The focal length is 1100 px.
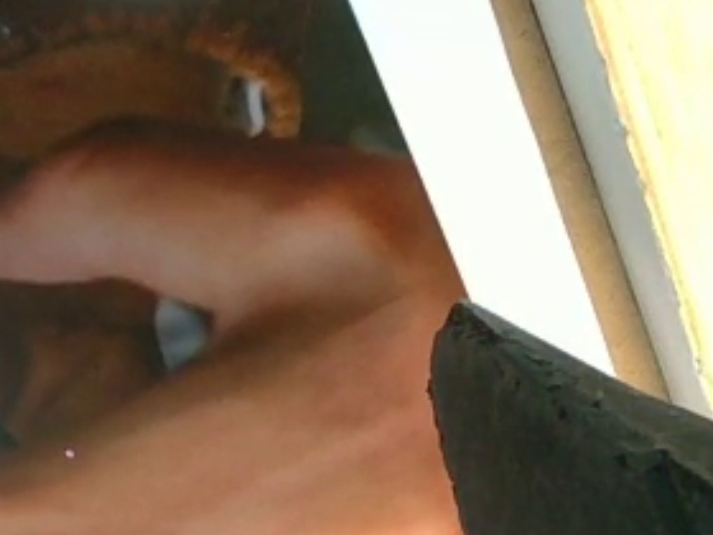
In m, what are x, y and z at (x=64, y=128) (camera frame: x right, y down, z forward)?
(-0.035, -0.017, 0.129)

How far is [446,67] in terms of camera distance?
13.8 cm

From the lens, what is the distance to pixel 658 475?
0.096 meters

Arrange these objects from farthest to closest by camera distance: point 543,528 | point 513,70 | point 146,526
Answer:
1. point 146,526
2. point 513,70
3. point 543,528

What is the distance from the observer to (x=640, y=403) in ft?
0.373

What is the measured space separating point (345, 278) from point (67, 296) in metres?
0.038

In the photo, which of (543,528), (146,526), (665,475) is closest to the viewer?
(665,475)

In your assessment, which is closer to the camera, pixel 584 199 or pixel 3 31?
pixel 3 31

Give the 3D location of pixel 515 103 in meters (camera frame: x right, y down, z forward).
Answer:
(0.019, -0.021, 0.143)

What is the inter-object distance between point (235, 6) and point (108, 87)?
1.8cm

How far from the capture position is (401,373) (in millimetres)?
169

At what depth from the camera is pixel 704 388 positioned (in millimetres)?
184

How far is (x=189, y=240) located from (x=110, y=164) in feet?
0.053

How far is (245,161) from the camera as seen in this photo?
0.139m

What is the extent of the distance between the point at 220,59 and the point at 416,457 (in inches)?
3.10

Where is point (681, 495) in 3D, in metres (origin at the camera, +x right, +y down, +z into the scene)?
(0.024, 0.017, 0.093)

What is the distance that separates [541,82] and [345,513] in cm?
7.9

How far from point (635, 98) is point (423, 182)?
2.8 centimetres

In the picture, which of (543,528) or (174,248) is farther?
(174,248)

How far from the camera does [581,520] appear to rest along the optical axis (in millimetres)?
109

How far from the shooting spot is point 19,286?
0.460ft

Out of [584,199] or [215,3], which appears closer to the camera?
[215,3]

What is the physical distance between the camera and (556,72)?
14.3cm
